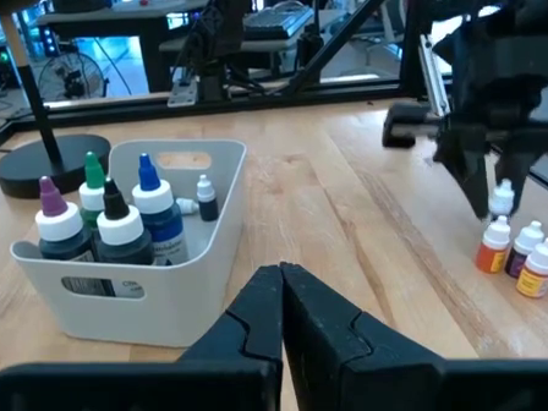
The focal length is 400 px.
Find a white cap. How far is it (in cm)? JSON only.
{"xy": [120, 231], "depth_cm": 24.2}
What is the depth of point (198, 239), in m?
0.386
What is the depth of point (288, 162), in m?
0.528
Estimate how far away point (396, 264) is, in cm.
33.9
